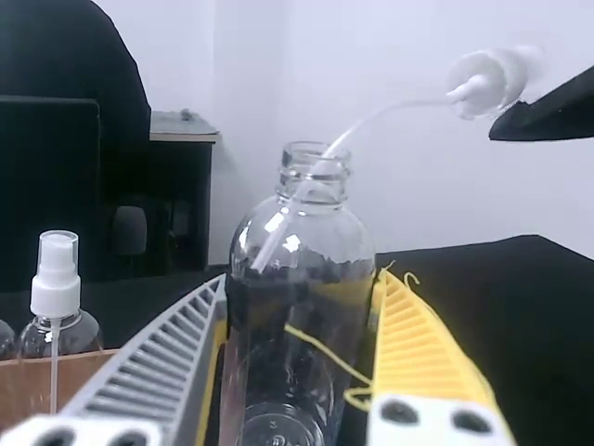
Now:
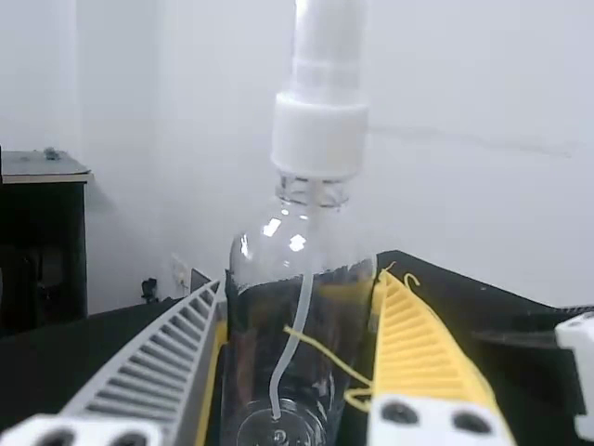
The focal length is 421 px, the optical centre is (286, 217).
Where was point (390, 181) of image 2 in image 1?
[535, 157]
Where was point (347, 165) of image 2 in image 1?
moved
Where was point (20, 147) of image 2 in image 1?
[162, 107]
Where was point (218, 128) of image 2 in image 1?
[342, 93]
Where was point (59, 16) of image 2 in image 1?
out of view
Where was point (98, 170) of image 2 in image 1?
[225, 131]
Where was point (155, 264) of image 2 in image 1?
hidden
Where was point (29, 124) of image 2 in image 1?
[168, 85]
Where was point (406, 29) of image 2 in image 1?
out of view
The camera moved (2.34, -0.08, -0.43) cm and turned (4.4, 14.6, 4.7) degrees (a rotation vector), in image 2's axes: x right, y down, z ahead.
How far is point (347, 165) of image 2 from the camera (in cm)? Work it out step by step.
Same point in image 1: it moved, so can't triangulate
Depth by eye ≈ 10.8 cm
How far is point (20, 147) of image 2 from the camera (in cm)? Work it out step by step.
Same point in image 1: (162, 107)
Lens distortion: small
Corrected for the turn = (162, 107) rotated by (-4.4, -14.6, -4.7) degrees = (28, 146)
Parallax in x = 28 - 20 = 8 px, too small to triangulate
Depth by eye ≈ 168.6 cm
